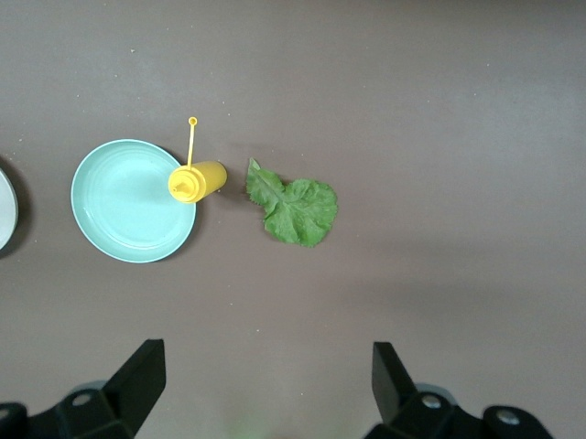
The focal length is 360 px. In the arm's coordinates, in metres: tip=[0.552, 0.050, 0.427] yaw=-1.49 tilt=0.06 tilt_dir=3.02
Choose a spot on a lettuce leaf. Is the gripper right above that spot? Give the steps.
Lettuce leaf: pixel (298, 212)
Going straight down, the gripper lands at: (289, 213)
Gap right in the picture: about 0.016 m
Gap up in the picture: about 0.001 m
Picture right, in the arm's axes = (cos(yaw), sin(yaw)) = (cos(-1.49), sin(-1.49)) = (0.081, -0.997)
Picture up, in the arm's axes = (-sin(yaw), cos(yaw)) = (0.997, 0.081)
Move = gap right * picture right + gap up * picture up = 0.016 * (0.081, -0.997) + 0.001 * (0.997, 0.081) = (0.002, -0.016) m
Goal = tip + move = (0.552, 0.050) + (0.002, -0.016) = (0.554, 0.034) m
Length of the move = sqrt(0.002^2 + (-0.016)^2) = 0.016 m
Lined up (within 0.02 m)? 0.016 < 0.02, so yes
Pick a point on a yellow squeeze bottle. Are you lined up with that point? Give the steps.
Yellow squeeze bottle: pixel (198, 180)
Going straight down, the gripper lands at: (289, 213)
Gap right in the picture: about -0.107 m
Gap up in the picture: about 0.063 m
Picture right, in the arm's axes = (cos(yaw), sin(yaw)) = (cos(-1.49), sin(-1.49)) = (0.081, -0.997)
Picture up, in the arm's axes = (-sin(yaw), cos(yaw)) = (0.997, 0.081)
Move = gap right * picture right + gap up * picture up = -0.107 * (0.081, -0.997) + 0.063 * (0.997, 0.081) = (0.054, 0.112) m
Goal = tip + move = (0.552, 0.050) + (0.054, 0.112) = (0.606, 0.162) m
Length of the move = sqrt(0.054^2 + 0.112^2) = 0.124 m
Lined up (within 0.02 m)? 0.124 >= 0.02, so no
